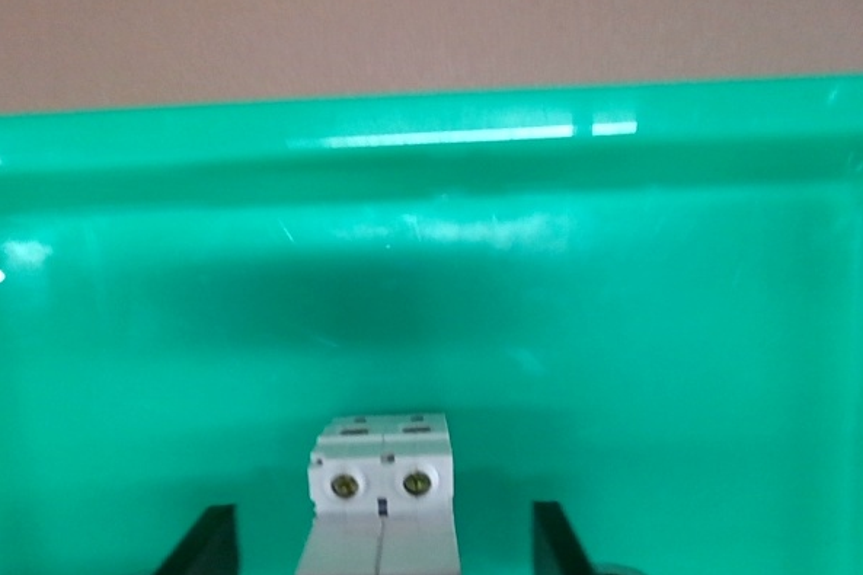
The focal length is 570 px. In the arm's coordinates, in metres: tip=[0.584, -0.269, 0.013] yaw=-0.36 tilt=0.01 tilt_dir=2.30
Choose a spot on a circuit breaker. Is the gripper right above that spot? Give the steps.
Circuit breaker: pixel (379, 536)
Going straight down, the gripper lands at: (383, 518)
Error right in the picture ≈ 0.002 m
Error up in the picture ≈ 0.010 m, after correcting for the viewing angle (in raw pixels, the point is below the landing spot)
Picture right, in the arm's axes = (cos(yaw), sin(yaw)) = (cos(-0.36), sin(-0.36)) = (0.936, -0.352)
Picture up, in the arm's axes = (-sin(yaw), cos(yaw)) = (0.352, 0.936)
Move = error right * picture right + error up * picture up = 0.002 * (0.936, -0.352) + 0.010 * (0.352, 0.936) = (0.005, 0.009) m
Goal = tip + move = (0.584, -0.269) + (0.005, 0.009) = (0.589, -0.260) m
Distance to move = sqrt(0.005^2 + 0.009^2) = 0.010 m
Lined up (within 0.02 m)? 0.010 < 0.02, so yes
